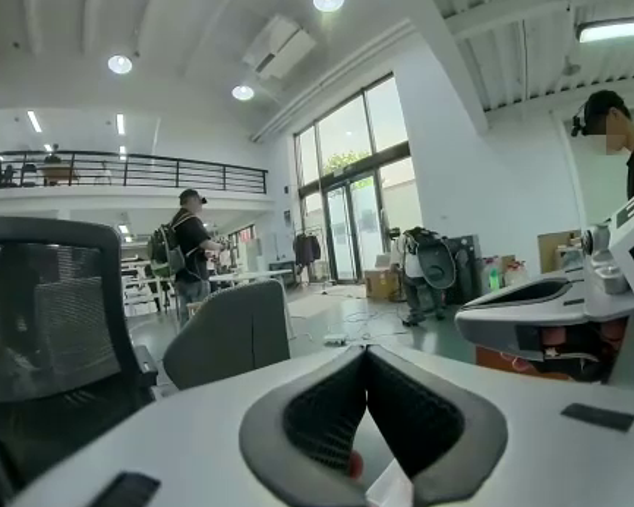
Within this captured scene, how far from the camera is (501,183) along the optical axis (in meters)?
2.444

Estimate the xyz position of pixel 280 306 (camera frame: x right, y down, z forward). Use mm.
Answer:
(-127, 182, 756)

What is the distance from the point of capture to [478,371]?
0.215 ft

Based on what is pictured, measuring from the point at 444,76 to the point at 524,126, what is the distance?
1.620m

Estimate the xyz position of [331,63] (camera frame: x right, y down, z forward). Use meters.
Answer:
(0.145, -3.924, 3.684)

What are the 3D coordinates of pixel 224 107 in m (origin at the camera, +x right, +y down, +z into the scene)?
(-2.503, -3.660, 4.955)

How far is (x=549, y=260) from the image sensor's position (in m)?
2.009

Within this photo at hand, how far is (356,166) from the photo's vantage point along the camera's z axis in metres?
4.442

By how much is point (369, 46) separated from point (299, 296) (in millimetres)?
5037

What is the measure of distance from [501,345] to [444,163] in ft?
12.431

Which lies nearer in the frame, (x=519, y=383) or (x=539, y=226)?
(x=519, y=383)

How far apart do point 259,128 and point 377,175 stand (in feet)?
12.244

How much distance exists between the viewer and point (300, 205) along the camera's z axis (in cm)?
573.2

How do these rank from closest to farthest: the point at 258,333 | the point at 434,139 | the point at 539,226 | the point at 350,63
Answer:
the point at 258,333
the point at 539,226
the point at 434,139
the point at 350,63

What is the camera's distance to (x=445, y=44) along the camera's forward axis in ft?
4.121

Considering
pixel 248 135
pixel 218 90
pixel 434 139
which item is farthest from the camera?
pixel 248 135

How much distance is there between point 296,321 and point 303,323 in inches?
5.18

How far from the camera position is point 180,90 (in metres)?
4.000

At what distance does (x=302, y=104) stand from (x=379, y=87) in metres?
1.841

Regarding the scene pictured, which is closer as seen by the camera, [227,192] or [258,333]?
[258,333]

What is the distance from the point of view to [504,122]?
224.0 cm

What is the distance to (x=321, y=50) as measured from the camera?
11.734 ft
